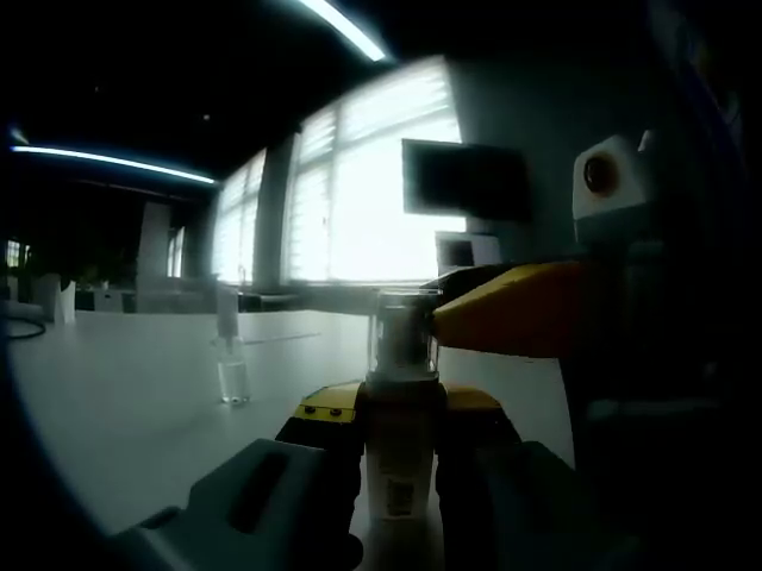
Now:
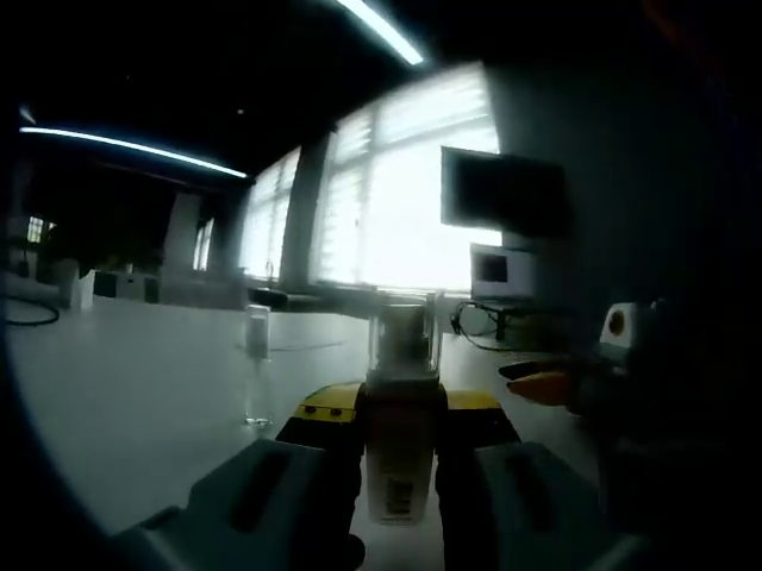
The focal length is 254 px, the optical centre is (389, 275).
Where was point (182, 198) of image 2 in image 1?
[152, 208]
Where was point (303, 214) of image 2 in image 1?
[270, 216]
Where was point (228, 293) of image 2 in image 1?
[203, 300]
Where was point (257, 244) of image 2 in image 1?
[228, 249]
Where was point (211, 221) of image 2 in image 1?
[182, 230]
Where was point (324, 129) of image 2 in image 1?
[288, 130]
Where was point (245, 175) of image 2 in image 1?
[213, 181]
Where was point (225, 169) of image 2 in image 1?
[194, 176]
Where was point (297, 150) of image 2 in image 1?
[262, 153]
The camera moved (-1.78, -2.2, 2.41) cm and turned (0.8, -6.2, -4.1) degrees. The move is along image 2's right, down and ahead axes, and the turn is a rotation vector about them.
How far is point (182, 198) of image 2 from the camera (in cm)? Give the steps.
Match in image 1: (152, 208)
Lens distortion: too large to triangulate
Depth ≈ 359.9 cm
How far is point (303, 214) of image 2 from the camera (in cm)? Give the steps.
Match in image 1: (270, 216)
Lens distortion: too large to triangulate
Depth ≈ 254.7 cm
